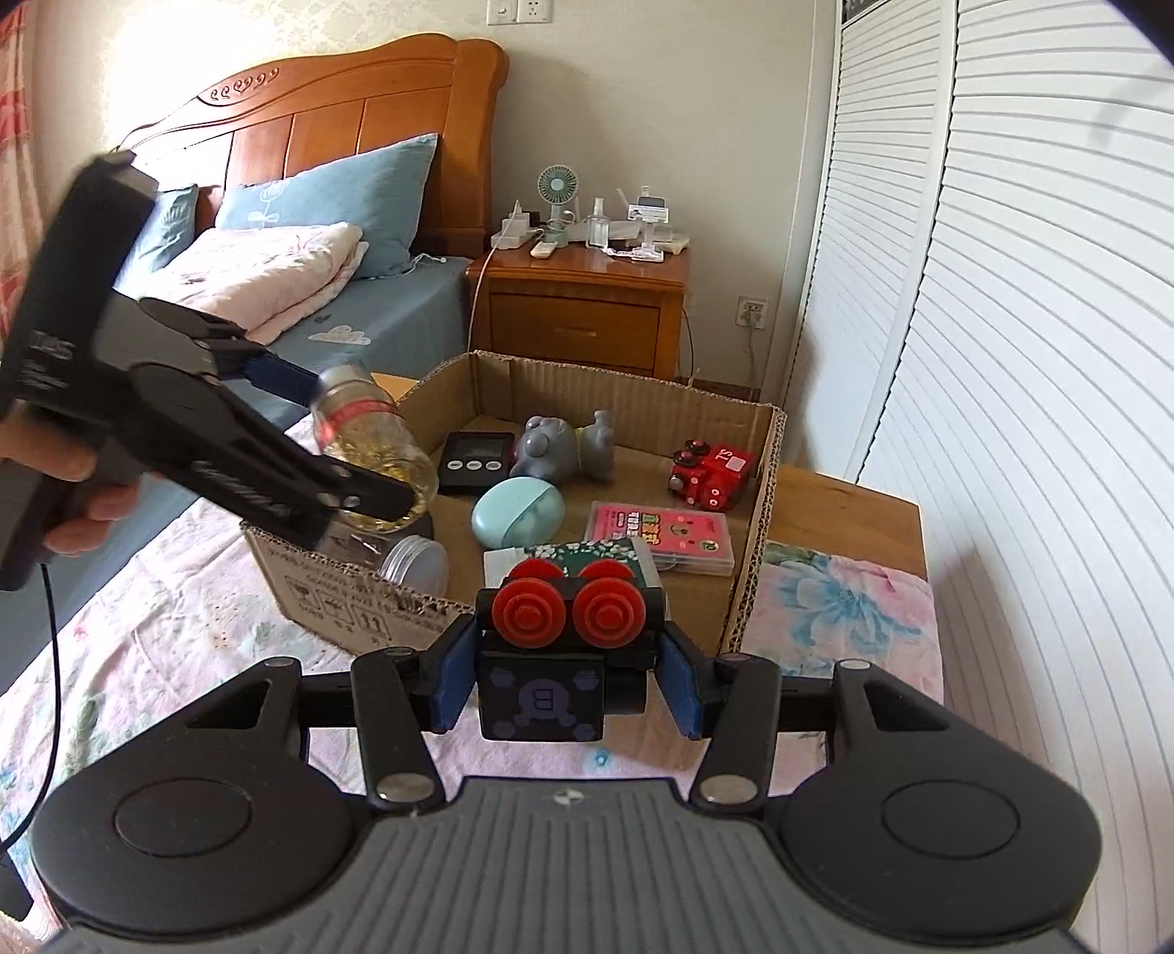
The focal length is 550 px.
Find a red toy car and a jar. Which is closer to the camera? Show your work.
Red toy car: pixel (711, 478), depth ~ 35.4 cm
Jar: pixel (360, 428), depth ~ 22.6 cm
Comparison: 22.6 < 35.4
Closer to the camera: jar
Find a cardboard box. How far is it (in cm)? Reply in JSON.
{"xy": [475, 392], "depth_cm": 44.4}
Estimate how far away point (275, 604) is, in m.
0.310
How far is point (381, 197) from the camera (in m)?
1.056
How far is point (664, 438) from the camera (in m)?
0.410
